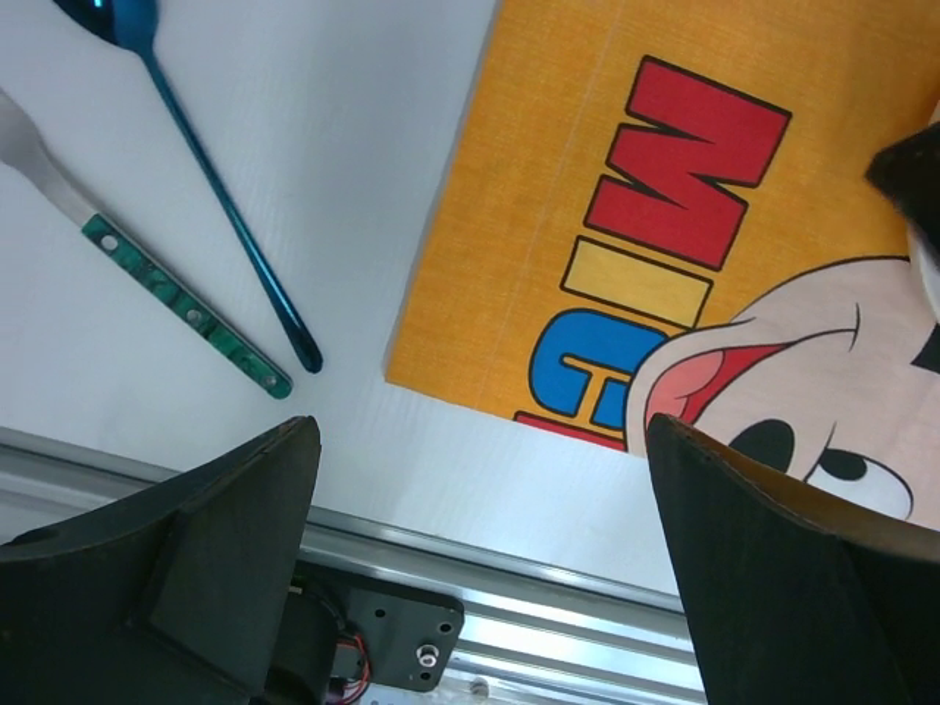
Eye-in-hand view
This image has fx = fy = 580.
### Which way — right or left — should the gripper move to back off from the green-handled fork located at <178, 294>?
right

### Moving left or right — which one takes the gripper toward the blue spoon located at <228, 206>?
left

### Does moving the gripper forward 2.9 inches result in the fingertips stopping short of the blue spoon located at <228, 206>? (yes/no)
yes

